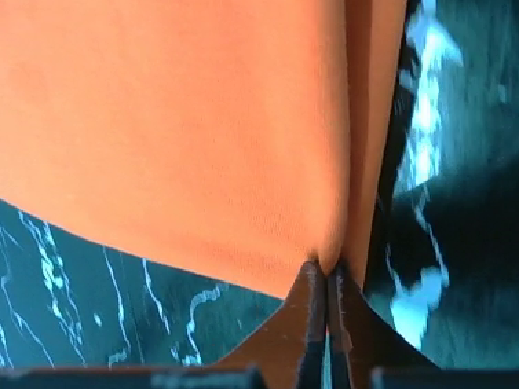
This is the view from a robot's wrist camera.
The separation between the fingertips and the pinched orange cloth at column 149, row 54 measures 3.2 in.
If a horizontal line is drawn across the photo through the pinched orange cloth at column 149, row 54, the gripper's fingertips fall below it.
